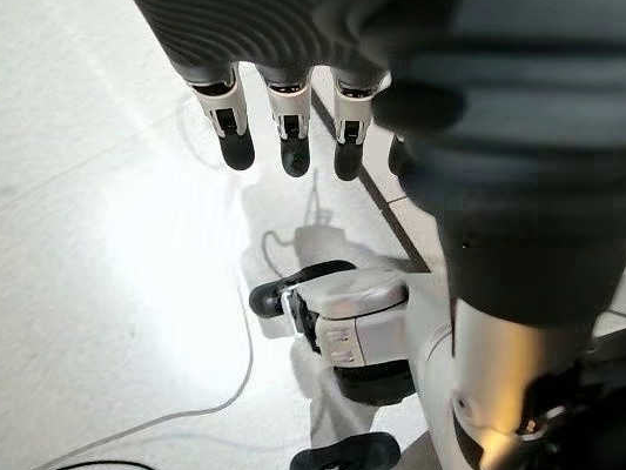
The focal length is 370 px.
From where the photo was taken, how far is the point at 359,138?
0.609 feet

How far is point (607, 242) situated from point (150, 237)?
2.106 feet

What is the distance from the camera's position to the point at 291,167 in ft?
0.67

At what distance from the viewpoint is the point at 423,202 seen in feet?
0.23

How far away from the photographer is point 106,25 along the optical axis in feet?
2.14

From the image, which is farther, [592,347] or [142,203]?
[142,203]

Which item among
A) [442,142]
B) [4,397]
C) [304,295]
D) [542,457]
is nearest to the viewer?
[442,142]

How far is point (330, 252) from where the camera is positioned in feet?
2.19

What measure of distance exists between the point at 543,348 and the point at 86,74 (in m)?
0.76

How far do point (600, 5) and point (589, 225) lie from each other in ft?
0.10

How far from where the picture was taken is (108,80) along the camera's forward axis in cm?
64.2

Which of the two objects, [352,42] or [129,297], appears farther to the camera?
[129,297]

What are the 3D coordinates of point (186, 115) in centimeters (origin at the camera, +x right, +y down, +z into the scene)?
(-22.0, -20.7, 65.6)

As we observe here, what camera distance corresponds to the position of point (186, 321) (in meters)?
0.61

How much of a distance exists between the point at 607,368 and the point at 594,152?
0.11 m

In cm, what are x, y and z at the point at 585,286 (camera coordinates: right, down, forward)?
(4.9, 0.9, 6.5)

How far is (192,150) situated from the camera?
0.65 meters

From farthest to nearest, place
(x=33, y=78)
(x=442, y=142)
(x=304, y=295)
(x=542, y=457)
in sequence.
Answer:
(x=33, y=78) > (x=304, y=295) > (x=542, y=457) > (x=442, y=142)

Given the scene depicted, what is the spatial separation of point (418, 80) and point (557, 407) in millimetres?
84

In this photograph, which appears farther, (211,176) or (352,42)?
(211,176)

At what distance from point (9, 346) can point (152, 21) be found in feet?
2.21

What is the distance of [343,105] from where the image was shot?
16.4 centimetres

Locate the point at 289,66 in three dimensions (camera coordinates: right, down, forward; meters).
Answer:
(-0.006, -0.044, 0.098)
